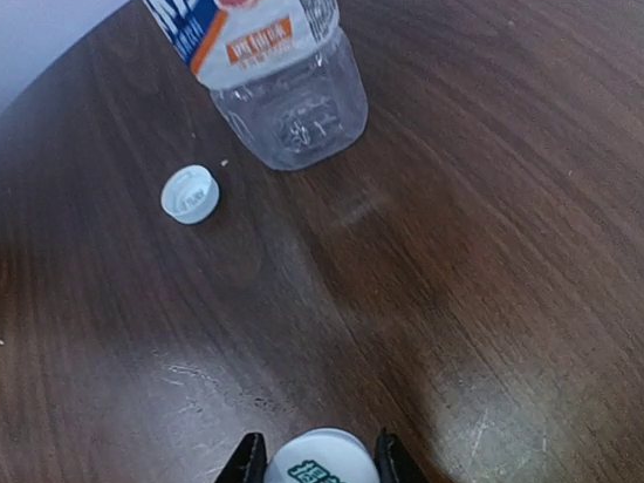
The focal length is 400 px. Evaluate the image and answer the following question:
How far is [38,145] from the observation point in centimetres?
30.6

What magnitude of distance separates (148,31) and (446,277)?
361mm

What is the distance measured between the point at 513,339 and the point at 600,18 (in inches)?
8.96

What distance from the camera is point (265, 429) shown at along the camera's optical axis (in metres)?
0.15

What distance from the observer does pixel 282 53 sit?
0.433 feet

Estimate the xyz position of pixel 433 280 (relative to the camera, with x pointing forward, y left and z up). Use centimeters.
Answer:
(15.8, -4.6, -1.6)

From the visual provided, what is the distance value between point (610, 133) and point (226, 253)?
0.21 m

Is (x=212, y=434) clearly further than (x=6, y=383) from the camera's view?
No

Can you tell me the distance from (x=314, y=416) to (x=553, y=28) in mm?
259

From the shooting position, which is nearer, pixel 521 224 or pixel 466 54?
pixel 521 224

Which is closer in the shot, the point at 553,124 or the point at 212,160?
the point at 553,124

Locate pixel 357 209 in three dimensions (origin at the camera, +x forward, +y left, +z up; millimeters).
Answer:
(181, -16, 15)

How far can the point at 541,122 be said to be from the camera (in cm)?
17.4

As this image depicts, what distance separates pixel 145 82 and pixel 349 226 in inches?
8.85

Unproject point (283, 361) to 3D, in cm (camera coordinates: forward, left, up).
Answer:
(16.1, 1.6, -5.0)

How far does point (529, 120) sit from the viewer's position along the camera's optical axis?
0.18 m

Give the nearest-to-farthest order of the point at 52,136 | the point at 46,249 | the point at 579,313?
the point at 579,313
the point at 46,249
the point at 52,136

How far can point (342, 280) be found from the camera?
0.17 meters

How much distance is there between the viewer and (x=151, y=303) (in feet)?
0.63

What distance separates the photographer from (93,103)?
300mm

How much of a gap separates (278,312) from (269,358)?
20mm

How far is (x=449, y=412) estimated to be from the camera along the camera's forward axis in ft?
0.44

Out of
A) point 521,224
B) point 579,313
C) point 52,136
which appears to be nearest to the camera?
point 579,313
